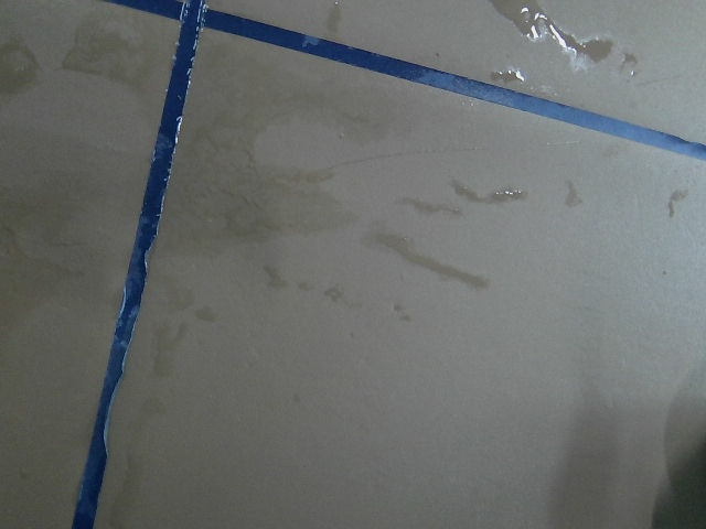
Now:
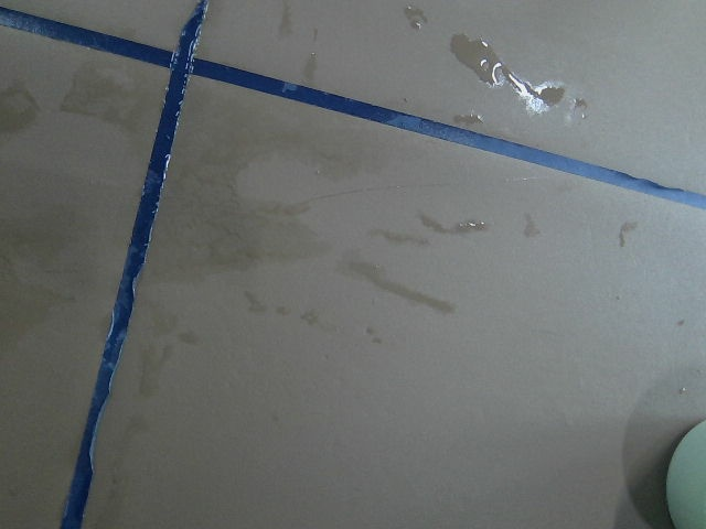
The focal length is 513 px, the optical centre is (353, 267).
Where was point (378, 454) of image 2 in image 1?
[406, 437]
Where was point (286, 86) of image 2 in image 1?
[307, 40]
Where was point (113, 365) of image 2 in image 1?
[125, 343]
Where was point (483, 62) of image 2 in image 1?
[524, 11]
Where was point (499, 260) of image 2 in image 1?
[537, 232]
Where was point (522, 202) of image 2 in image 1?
[564, 168]
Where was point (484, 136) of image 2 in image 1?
[524, 95]
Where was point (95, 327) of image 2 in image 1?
[106, 304]
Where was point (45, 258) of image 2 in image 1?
[51, 229]
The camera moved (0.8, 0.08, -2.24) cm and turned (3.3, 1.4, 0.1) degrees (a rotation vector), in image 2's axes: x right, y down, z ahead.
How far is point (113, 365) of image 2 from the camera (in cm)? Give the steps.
In image 1: (125, 343)
Lens distortion: small
Without the rotation = (125, 343) rotated by (-3.3, -1.4, -0.1) degrees = (108, 375)
Parallax in y = 375 - 365 = 10 px
Pixels from centre = 375 - 267 = 108 px
Depth = (focal length · move down - pixels from centre · move ahead) / parallax = (513 · 0.08 - 108 · (-2.24)) / 10 = (41.04 - (-241.92)) / 10 = 282.96 / 10 = 28.3 cm
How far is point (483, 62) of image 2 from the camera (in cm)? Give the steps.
In image 1: (524, 11)
Lens distortion: small
Without the rotation = (524, 11) rotated by (-3.3, -1.4, -0.1) degrees = (505, 48)
Parallax in x = 505 - 483 = 22 px
Pixels from centre = 505 - 353 = 152 px
Depth = (focal length · move right - pixels from centre · move ahead) / parallax = (513 · 0.8 - 152 · (-2.24)) / 22 = (410.4 - (-340.48)) / 22 = 750.88 / 22 = 34.1 cm
